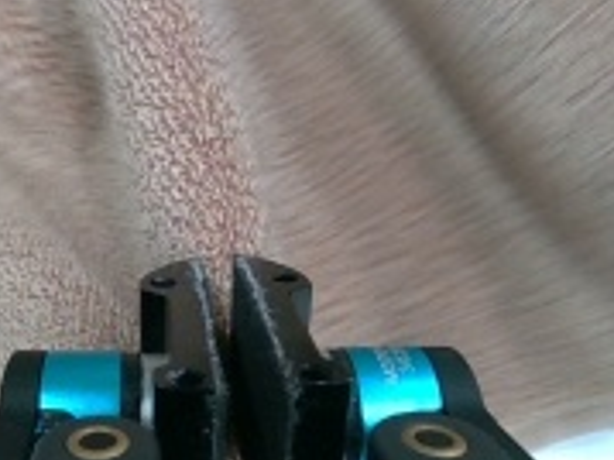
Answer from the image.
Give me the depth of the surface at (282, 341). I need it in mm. Looks like 85 millimeters.
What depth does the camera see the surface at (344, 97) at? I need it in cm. Maybe 17.8 centimeters.
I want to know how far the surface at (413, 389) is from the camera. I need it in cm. Looks like 8.3 centimeters.
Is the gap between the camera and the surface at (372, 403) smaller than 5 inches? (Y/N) Y.
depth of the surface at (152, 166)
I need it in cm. 12.0 centimeters.
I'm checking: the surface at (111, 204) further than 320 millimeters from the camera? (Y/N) N.
